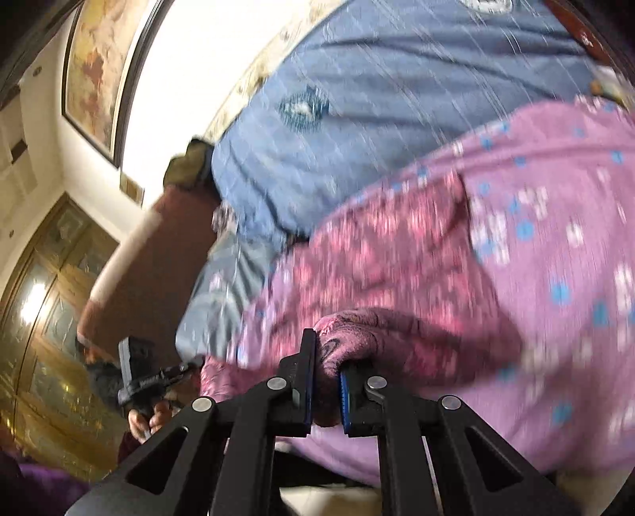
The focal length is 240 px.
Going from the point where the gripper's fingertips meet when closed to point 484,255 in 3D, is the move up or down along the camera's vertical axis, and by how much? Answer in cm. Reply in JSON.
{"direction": "up", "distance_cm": 5.7}

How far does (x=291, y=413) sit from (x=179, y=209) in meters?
1.047

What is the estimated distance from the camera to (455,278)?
0.276 m

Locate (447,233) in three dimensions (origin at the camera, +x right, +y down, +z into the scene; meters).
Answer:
(0.182, -0.056, 0.318)

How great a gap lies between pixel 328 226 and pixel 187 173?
727 mm

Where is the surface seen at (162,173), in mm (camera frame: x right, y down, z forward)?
(-1011, -622, 1215)

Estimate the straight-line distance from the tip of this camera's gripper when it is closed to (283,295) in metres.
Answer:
0.469

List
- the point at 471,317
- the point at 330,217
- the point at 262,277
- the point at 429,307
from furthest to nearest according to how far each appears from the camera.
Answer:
the point at 262,277 → the point at 330,217 → the point at 429,307 → the point at 471,317

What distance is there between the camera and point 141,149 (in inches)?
42.21

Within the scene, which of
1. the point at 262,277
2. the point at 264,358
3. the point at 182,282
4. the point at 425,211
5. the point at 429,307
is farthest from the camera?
the point at 182,282

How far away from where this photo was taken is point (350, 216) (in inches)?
21.66

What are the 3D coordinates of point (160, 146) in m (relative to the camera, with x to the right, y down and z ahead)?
(-0.924, -0.718, 1.039)

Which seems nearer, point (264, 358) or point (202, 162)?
point (264, 358)

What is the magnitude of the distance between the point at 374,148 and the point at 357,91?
14.2 centimetres

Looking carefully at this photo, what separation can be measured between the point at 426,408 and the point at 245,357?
524 mm

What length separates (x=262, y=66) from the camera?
63.4 centimetres

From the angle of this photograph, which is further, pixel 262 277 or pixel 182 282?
pixel 182 282

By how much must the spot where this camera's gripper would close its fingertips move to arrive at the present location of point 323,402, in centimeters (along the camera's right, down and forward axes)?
(-0.1, 1.8, -3.8)

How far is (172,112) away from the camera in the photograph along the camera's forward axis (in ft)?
2.784

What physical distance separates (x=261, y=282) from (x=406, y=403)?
682 millimetres

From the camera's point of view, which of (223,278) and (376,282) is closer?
(376,282)

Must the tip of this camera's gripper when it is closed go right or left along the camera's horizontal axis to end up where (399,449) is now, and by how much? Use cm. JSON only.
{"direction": "right", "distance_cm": 2.0}

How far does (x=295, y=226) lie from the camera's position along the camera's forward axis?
75.0 centimetres

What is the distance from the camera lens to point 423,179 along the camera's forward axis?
428 mm

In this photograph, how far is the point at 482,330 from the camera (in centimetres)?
21.4

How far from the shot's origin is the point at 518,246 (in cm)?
22.0

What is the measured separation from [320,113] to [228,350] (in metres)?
0.648
